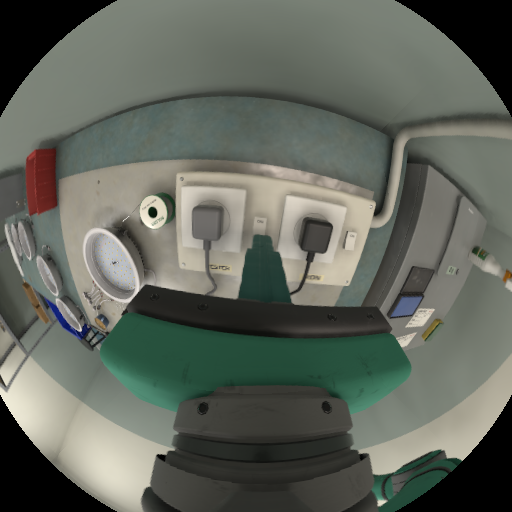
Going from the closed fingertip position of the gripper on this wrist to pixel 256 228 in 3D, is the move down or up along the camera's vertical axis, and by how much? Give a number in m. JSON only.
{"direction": "up", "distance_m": 0.021}

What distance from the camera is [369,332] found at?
0.210 feet

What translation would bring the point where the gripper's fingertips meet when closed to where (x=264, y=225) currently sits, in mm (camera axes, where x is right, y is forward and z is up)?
(4, 10, 24)

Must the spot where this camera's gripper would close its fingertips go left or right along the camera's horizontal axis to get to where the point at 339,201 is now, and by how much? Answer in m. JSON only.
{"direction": "right", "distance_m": 0.103}

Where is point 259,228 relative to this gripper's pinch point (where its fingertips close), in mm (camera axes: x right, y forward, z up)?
(-2, 11, 21)

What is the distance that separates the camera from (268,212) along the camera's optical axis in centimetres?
21.5

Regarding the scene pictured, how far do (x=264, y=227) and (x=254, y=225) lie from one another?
0.042ft

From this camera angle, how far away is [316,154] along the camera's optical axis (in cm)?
21.8

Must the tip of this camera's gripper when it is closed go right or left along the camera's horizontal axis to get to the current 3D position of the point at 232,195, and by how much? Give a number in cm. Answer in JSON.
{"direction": "left", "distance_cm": 3.4}

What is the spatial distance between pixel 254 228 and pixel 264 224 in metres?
0.014

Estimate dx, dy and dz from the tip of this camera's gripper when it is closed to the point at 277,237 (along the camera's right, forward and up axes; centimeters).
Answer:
(2.2, 2.2, 1.1)

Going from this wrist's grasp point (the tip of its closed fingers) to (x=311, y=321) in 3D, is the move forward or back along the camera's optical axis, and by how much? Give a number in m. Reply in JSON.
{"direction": "back", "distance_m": 0.138}

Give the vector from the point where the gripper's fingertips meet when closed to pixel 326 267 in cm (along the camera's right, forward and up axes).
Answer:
(9.9, 4.0, -3.1)

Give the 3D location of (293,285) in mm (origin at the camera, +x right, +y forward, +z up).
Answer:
(68, 312, -54)

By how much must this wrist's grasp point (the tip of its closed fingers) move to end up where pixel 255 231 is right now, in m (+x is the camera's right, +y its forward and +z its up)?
(-0.007, 0.012, 0.017)

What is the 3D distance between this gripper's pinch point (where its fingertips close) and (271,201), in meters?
0.055

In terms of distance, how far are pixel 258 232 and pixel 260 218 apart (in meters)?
0.018

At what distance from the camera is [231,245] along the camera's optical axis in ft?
0.742

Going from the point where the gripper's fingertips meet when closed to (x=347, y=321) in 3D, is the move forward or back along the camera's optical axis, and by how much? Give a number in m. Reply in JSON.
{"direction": "back", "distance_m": 0.137}

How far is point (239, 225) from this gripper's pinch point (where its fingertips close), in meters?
0.037
